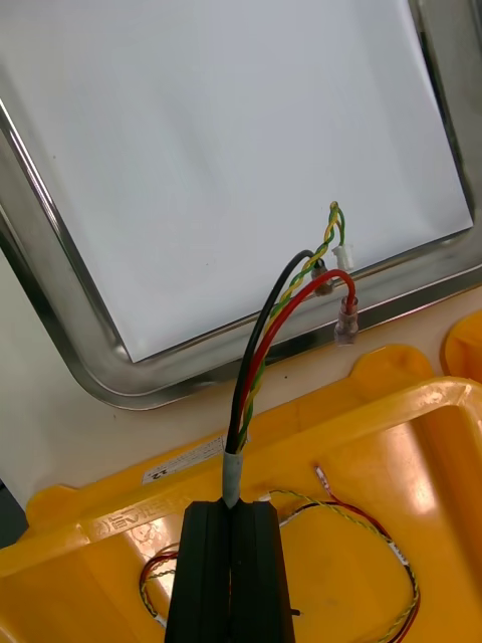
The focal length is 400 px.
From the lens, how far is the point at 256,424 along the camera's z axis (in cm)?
24.5

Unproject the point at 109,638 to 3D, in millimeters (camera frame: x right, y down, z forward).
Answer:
(-92, 237, 293)

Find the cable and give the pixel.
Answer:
[270,333]

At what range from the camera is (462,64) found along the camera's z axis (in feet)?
0.628

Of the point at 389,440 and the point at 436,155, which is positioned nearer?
the point at 436,155

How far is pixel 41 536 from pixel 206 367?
125 mm

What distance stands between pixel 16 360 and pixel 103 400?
0.076 metres

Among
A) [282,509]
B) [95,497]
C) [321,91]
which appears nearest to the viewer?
[321,91]

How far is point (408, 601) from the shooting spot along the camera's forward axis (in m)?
0.296

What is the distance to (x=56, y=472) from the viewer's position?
27.8 cm

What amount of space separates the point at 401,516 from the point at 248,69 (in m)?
0.297

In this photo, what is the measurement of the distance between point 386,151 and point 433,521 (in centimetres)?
24.8

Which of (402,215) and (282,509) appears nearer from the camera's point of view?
(402,215)

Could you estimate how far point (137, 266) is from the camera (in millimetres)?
232

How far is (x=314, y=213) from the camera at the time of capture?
0.221m

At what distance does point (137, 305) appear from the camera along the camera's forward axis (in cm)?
23.9

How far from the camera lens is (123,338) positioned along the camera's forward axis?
24.4 centimetres

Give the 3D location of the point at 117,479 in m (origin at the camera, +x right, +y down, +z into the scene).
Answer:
(-0.076, 0.106, 0.263)
